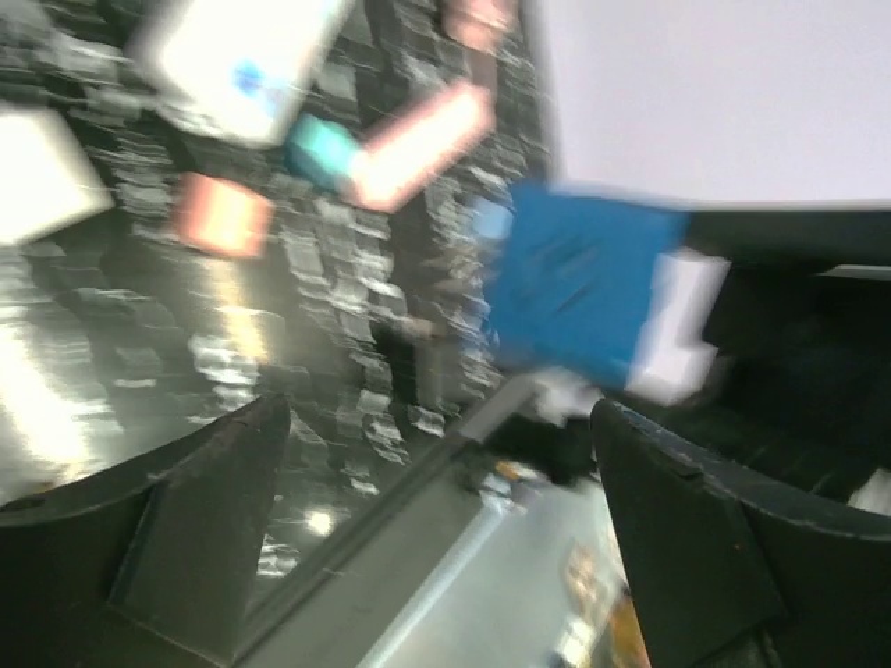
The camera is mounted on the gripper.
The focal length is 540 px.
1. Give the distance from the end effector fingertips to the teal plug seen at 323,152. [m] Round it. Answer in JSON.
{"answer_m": 0.32}
